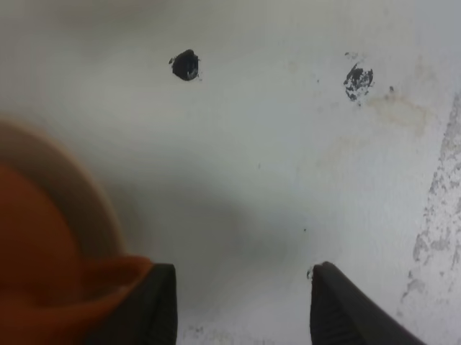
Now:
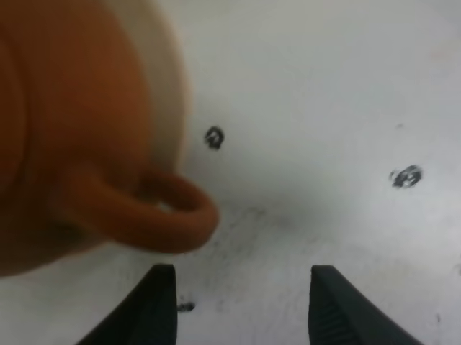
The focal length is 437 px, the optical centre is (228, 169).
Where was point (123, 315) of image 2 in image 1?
on the gripper
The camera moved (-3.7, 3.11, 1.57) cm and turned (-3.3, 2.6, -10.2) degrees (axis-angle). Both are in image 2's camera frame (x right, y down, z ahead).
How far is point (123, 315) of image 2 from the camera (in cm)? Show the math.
Match in image 1: it moves with the camera, so can't triangulate
Estimated depth: about 8.6 cm
